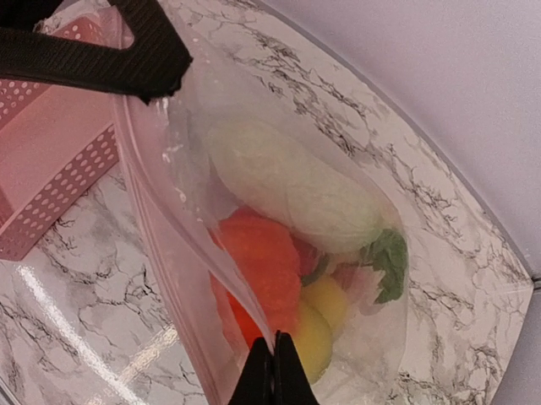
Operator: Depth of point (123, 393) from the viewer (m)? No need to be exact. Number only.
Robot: 0.24
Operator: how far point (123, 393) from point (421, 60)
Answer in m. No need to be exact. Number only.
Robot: 0.62
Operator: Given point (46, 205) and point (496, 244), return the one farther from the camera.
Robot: point (496, 244)
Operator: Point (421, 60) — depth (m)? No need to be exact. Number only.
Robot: 0.40
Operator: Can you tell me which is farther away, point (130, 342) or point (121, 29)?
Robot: point (130, 342)
